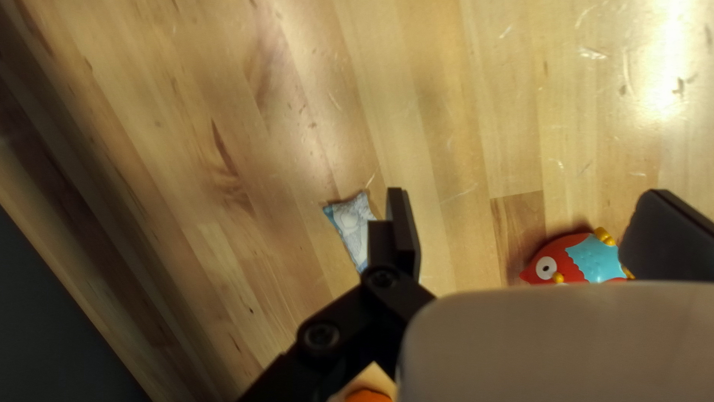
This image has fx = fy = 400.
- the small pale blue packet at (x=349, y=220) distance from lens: 290 millimeters
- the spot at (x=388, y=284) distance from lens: 101 millimeters
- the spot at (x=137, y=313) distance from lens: 389 millimeters
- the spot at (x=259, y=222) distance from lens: 317 millimeters
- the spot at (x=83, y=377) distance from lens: 419 millimeters
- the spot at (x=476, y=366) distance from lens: 65 millimeters
